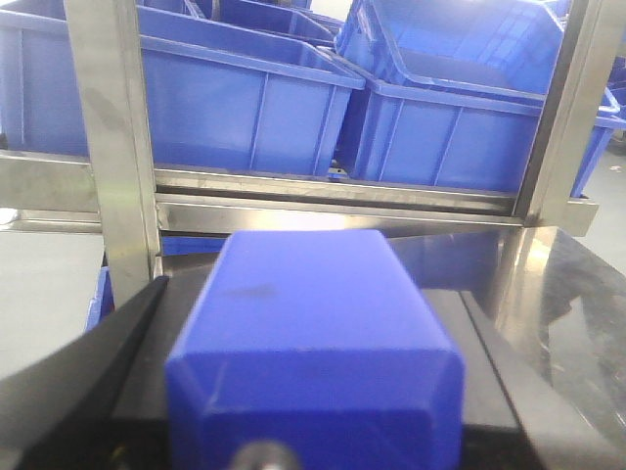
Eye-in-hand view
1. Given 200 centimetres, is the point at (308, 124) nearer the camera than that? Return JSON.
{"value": true}
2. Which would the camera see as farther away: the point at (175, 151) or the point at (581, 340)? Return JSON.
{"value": "point at (175, 151)"}
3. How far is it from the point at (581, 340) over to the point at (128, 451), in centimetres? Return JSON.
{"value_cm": 57.6}
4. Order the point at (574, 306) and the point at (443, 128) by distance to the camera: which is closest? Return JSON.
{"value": "point at (574, 306)"}
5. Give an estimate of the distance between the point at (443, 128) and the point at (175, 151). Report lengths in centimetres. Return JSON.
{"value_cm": 40.0}
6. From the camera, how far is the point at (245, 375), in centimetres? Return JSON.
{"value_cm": 6.6}
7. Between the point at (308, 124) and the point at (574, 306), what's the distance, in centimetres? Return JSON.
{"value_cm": 41.7}
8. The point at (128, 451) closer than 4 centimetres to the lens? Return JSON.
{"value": false}
